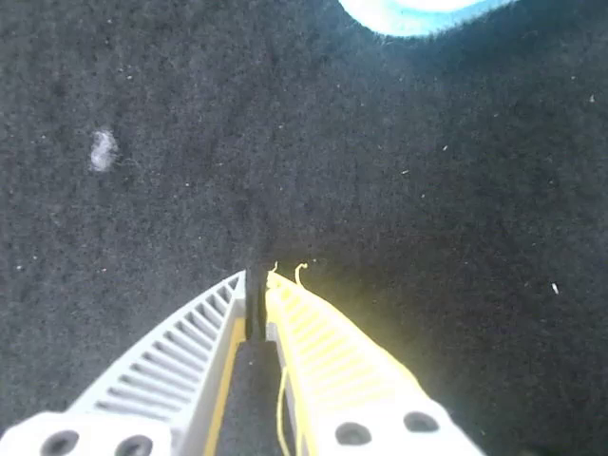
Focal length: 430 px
The small white fleck @ (103, 148) lies at roughly 15.2 centimetres from the camera.
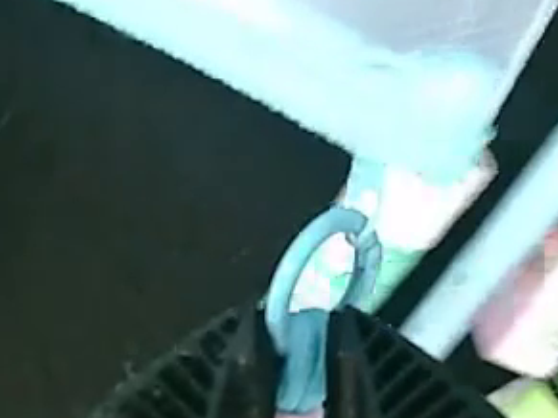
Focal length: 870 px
The spot at (236, 108) lies at roughly 18.8 centimetres from the camera.
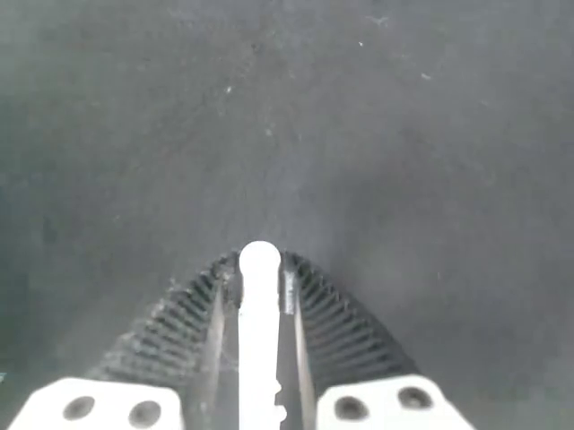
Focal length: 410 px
The spot at (346, 201) lies at roughly 17.0 centimetres from the camera.
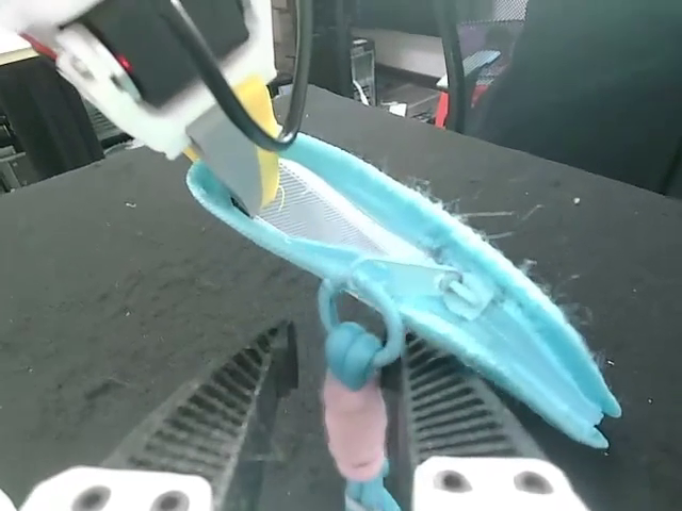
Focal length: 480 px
The zipper slider @ (458, 289) lies at roughly 13.7 centimetres from the camera.
